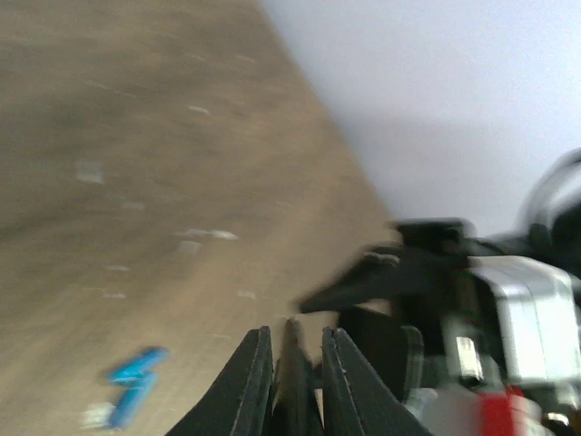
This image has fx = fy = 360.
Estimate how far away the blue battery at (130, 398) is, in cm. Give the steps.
Actual size ≈ 1.7 cm
Edge pixels: (122, 394), (141, 405)
Apparent size = √((141 - 122)² + (405 - 394)²) = 22 px
Depth = focal length × actual size / apparent size = 360 × 1.7 / 22 = 27.8 cm
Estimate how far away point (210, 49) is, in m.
0.500
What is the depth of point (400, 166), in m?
0.761
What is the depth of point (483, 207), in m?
0.737
